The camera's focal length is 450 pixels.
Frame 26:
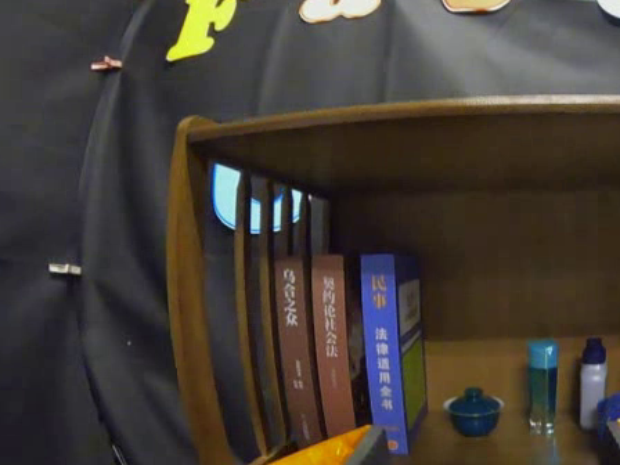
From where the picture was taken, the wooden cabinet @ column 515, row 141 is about 0.350 meters away.
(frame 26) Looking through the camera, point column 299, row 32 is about 1.170 meters away.
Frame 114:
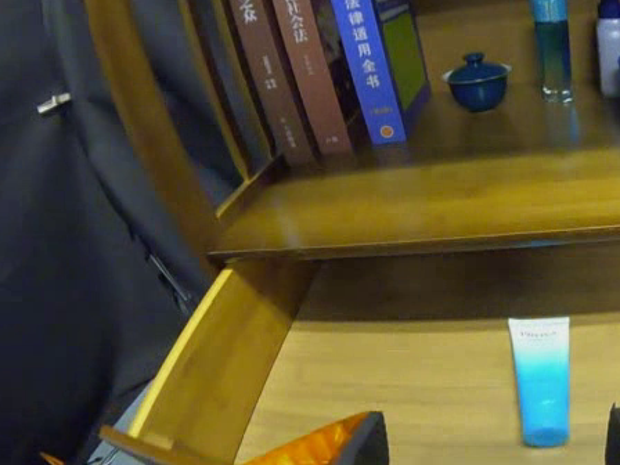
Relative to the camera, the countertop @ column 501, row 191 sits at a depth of 0.303 meters.
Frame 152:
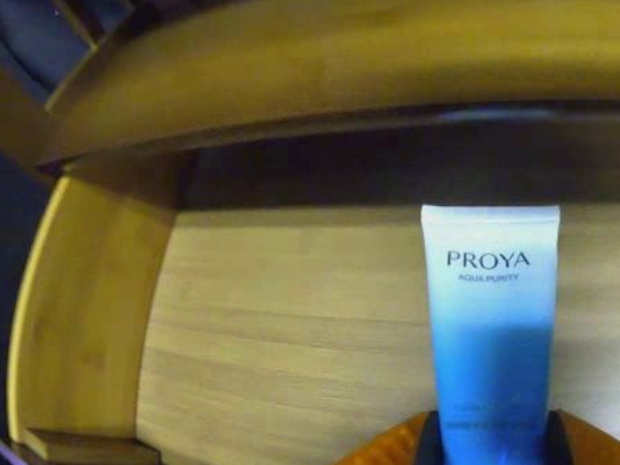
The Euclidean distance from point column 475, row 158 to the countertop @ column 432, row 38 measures 0.107 meters.
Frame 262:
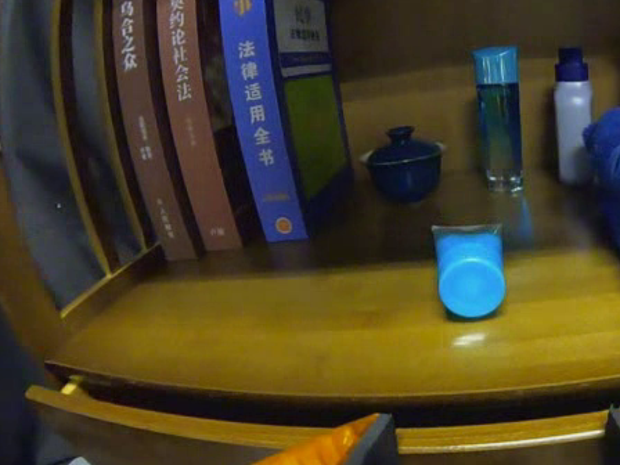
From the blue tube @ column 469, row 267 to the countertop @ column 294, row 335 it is 0.097 meters.
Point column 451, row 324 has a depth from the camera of 0.197 meters.
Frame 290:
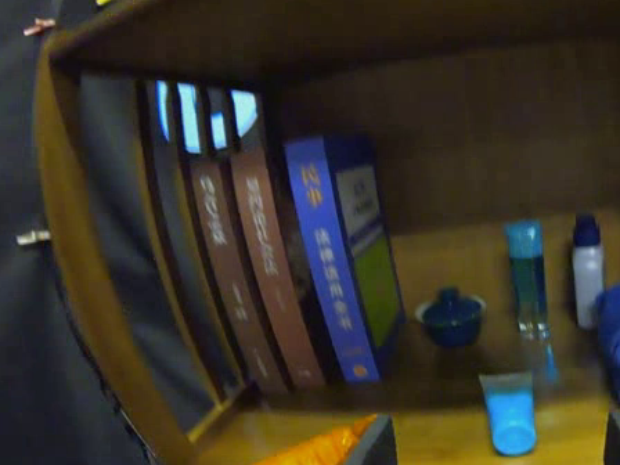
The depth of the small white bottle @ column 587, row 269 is 0.385 meters.
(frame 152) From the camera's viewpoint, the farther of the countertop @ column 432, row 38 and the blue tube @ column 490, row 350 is the countertop.
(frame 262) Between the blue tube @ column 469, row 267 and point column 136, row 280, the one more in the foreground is the blue tube @ column 469, row 267.
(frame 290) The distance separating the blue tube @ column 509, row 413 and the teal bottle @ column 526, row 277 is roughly 0.189 meters.
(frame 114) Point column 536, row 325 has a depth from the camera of 0.308 meters.
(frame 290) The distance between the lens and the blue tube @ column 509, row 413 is 0.276 meters.
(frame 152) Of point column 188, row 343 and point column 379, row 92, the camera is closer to point column 379, row 92.
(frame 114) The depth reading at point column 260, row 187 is 0.447 meters.
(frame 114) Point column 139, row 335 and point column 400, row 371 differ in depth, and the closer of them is point column 400, row 371.
